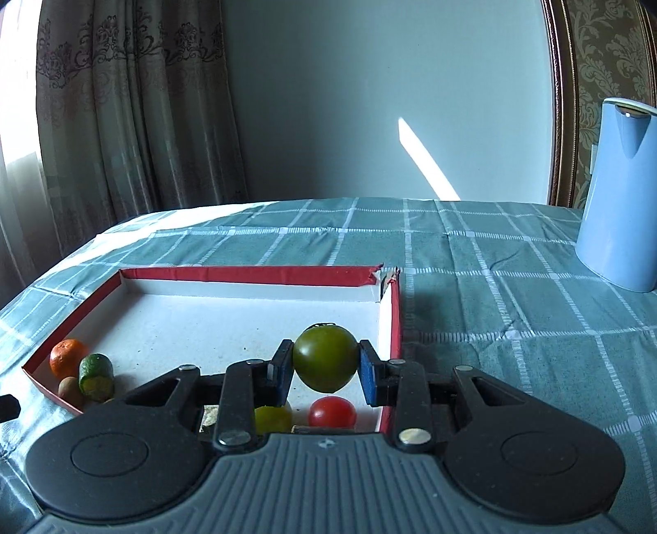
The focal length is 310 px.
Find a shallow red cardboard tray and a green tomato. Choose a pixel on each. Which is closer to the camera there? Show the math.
Shallow red cardboard tray: pixel (329, 291), depth ≈ 28.2 cm
Green tomato: pixel (325, 353), depth ≈ 12.0 cm
Compare the depths: 12.0 < 28.2
Answer: green tomato
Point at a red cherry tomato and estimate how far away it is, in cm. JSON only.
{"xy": [334, 412], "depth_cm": 15.8}
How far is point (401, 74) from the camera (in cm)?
82.6
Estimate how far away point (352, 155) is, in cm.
104.8
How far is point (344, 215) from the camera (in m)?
0.492
